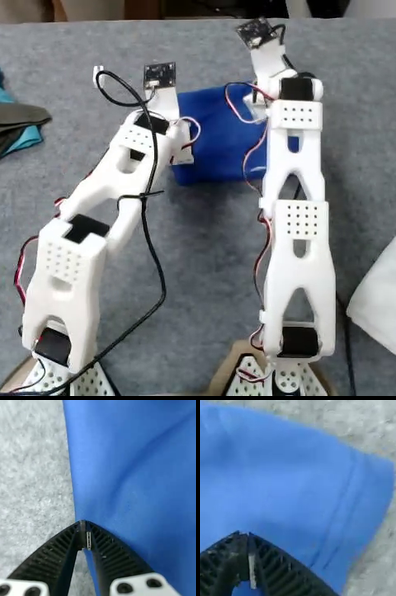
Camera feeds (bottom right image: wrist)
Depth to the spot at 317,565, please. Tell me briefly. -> The spot at 317,565 appears at a camera distance of 6.1 inches.
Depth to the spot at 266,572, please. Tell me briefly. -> The spot at 266,572 appears at a camera distance of 4.4 inches.
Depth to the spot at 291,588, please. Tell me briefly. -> The spot at 291,588 appears at a camera distance of 4.0 inches.
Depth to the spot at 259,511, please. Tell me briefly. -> The spot at 259,511 appears at a camera distance of 5.8 inches.
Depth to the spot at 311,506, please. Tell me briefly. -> The spot at 311,506 appears at a camera distance of 6.0 inches.
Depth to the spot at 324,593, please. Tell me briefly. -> The spot at 324,593 appears at a camera distance of 3.9 inches.
